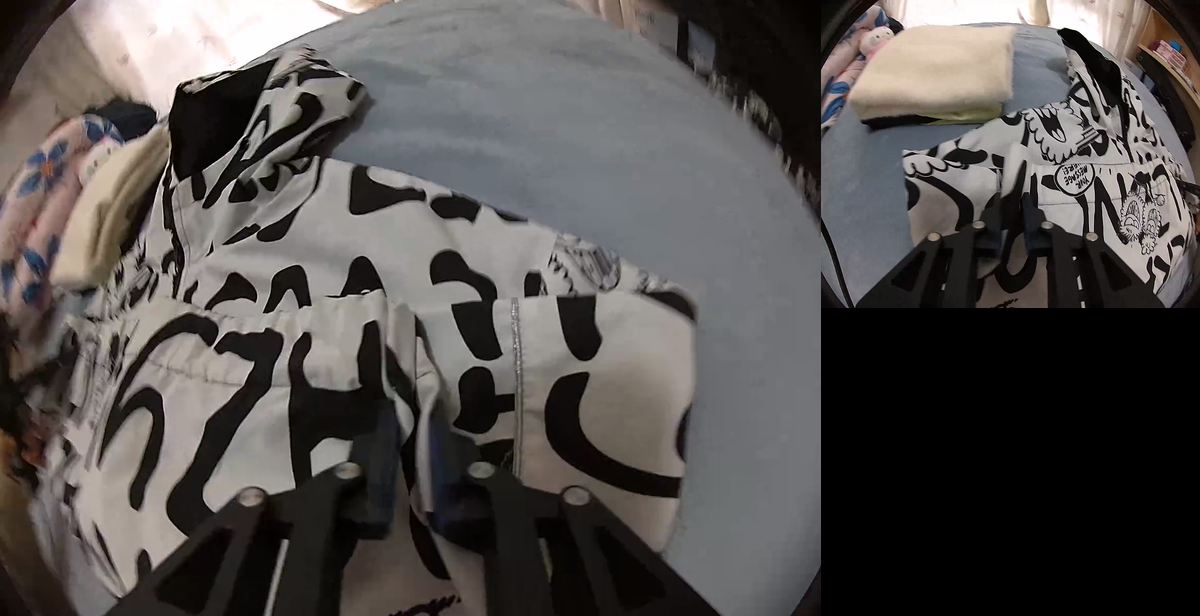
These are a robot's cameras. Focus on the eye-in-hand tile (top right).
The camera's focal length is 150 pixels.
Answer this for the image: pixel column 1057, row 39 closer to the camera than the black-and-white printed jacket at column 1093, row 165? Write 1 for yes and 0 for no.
0
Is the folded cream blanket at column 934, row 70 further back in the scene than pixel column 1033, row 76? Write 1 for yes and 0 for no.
0
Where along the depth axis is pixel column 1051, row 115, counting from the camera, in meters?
It's 0.191 meters away.
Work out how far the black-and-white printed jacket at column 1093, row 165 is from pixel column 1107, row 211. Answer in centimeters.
~6.3 centimeters
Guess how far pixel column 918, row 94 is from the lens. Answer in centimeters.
15.5 centimeters, roughly.
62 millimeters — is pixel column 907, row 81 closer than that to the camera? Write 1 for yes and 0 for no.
0
